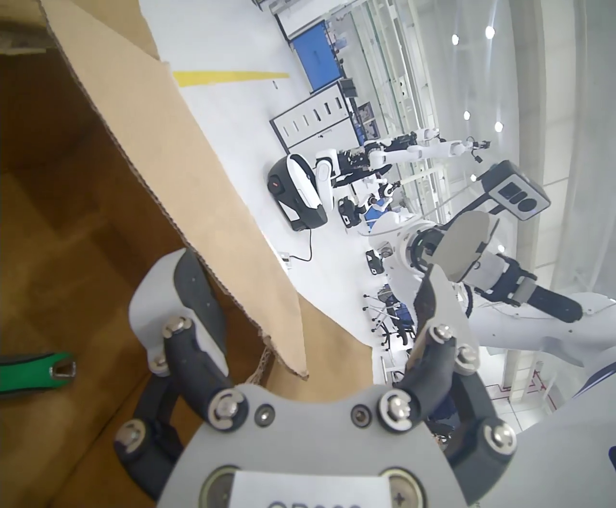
Is the distance from the camera to pixel 430,19 smaller than the distance from the camera to pixel 363,85? Yes or no?
Answer: Yes
Tell me the distance from the viewpoint to pixel 404,70. Round it.
Answer: Approx. 21 feet
Compute the norm of the vector from pixel 430,19 to pixel 283,50. Round it.
Answer: Approx. 14 feet
Calculate the distance from pixel 453,239 to pixel 363,85. Round it.
Answer: Approx. 28 feet
How far is pixel 384,163 from where the picture was taken? Round it.
Answer: Approx. 6 feet
Would pixel 283,50 be farther from the viewpoint than pixel 201,23? Yes or no?
Answer: Yes
Tell me the distance between pixel 384,163 and pixel 201,23. Round it.
Answer: Approx. 7 feet
Is pixel 453,239 nearer than 0.4 feet to the camera or not? Yes or no?
Answer: No
